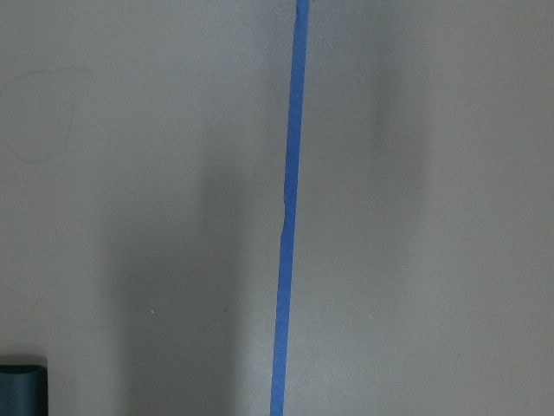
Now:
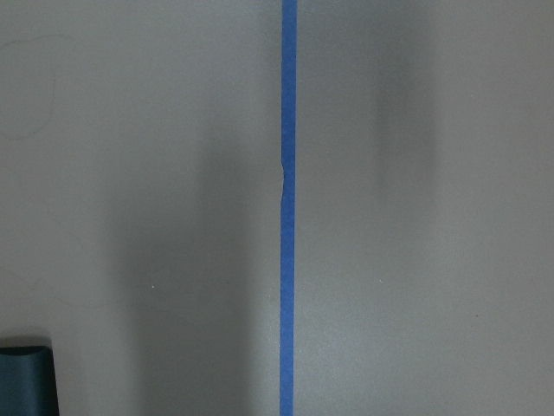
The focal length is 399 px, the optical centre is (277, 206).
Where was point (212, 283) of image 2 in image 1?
[210, 311]
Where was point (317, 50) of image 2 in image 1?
[322, 99]
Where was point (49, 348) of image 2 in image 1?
[45, 368]
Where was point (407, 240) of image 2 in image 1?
[397, 279]
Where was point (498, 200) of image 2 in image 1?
[482, 246]
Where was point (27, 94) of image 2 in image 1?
[45, 121]
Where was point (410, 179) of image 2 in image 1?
[402, 222]
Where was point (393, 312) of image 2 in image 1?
[381, 347]
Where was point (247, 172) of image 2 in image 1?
[250, 207]
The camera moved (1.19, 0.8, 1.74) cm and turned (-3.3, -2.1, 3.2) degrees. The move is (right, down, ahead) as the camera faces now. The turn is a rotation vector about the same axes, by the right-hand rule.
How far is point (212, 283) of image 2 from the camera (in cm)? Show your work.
Same point in image 1: (210, 311)
Lens distortion: small
Without the rotation = (210, 311) rotated by (3.3, 2.1, -3.2) degrees = (231, 289)
Parallax in x = 231 − 212 = 19 px
Pixels from centre = 231 − 277 = -46 px
Depth = (focal length × move right − pixels from centre × move ahead) / parallax = (399 × 1.19 − (-46) × 1.74) / 19 = (474.81 − (-80.04)) / 19 = 554.85 / 19 = 29.2 cm
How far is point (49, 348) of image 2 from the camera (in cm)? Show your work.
Same point in image 1: (45, 368)
Lens distortion: small
Without the rotation = (45, 368) rotated by (3.3, 2.1, -3.2) degrees = (77, 351)
Parallax in x = 77 − 49 = 28 px
Pixels from centre = 77 − 277 = -200 px
Depth = (focal length × move right − pixels from centre × move ahead) / parallax = (399 × 1.19 − (-200) × 1.74) / 28 = (474.81 − (-348)) / 28 = 822.81 / 28 = 29.4 cm
